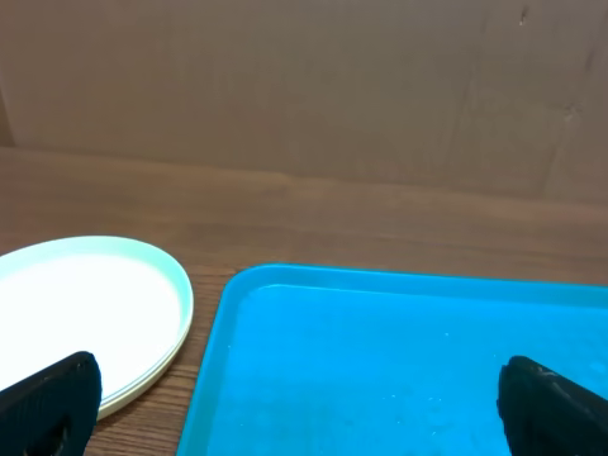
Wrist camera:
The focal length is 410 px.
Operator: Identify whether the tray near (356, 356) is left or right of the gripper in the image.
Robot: right
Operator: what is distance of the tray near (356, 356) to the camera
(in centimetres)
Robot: 31.1
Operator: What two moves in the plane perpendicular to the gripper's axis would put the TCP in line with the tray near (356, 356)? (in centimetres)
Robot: right 4.1 / down 15.2
